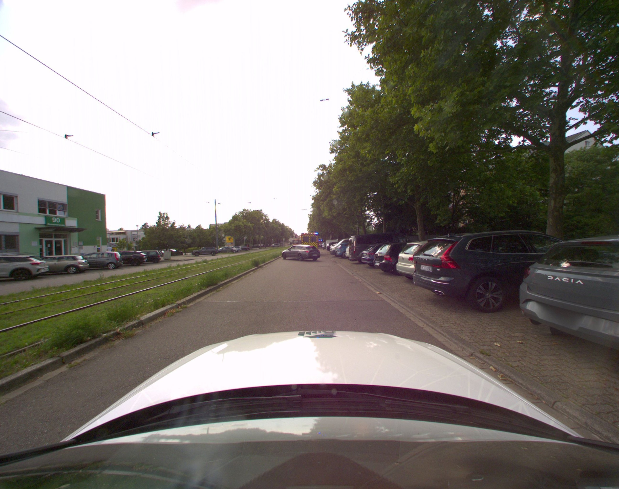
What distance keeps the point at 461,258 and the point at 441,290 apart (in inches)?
30.5

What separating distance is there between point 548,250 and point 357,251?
12.9m

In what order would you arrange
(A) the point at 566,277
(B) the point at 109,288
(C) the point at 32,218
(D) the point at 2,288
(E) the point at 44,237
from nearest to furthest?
(A) the point at 566,277
(B) the point at 109,288
(D) the point at 2,288
(C) the point at 32,218
(E) the point at 44,237

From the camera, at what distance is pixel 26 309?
19.3ft

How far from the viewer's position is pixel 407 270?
7.93 meters

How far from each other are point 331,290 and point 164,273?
10603mm

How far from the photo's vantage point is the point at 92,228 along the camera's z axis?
102ft

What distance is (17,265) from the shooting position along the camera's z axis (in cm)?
1419

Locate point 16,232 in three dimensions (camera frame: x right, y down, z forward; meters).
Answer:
(-29.60, -1.02, 23.03)

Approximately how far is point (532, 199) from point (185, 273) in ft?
74.4

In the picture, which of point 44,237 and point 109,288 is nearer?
point 109,288

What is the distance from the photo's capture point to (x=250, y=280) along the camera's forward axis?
9.68 meters

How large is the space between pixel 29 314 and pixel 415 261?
9.46 m

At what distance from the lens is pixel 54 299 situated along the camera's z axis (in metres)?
7.11

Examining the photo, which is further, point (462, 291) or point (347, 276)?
point (347, 276)

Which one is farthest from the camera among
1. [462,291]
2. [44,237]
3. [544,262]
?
[44,237]

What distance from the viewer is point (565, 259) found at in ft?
10.1

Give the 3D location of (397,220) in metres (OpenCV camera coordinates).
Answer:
(11.87, -3.08, 32.73)

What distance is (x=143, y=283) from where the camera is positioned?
9751mm

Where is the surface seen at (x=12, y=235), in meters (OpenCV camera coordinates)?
(-29.64, -0.79, 22.79)

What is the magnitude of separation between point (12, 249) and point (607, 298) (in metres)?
38.5

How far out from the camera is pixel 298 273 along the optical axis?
467 inches

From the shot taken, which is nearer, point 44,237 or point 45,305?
point 45,305
